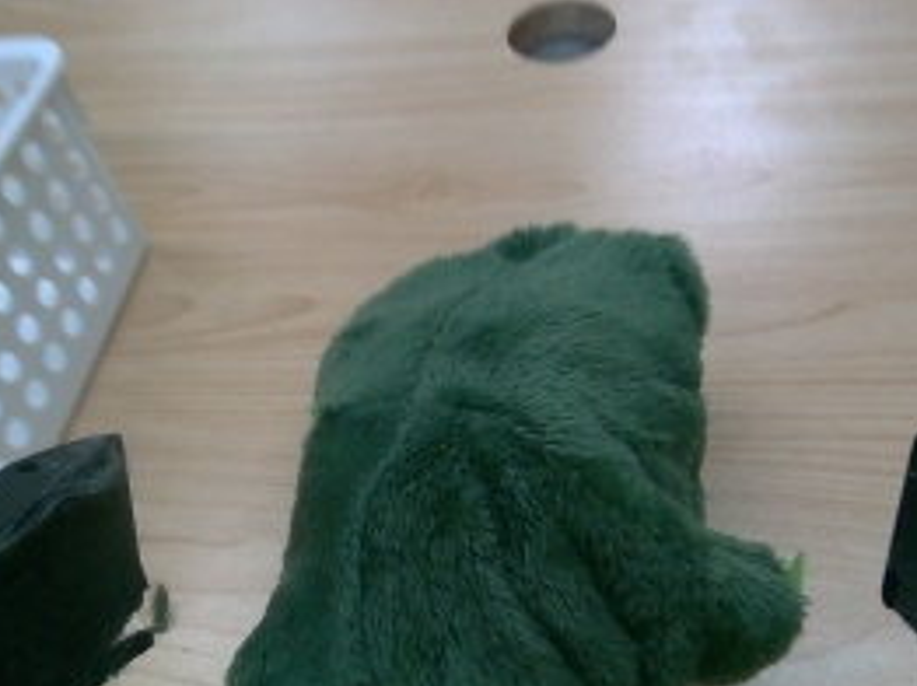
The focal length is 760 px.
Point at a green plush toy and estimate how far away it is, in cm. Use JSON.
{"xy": [516, 523], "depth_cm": 15.0}
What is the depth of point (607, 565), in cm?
15.2
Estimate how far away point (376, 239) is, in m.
0.310
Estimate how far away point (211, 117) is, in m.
0.380
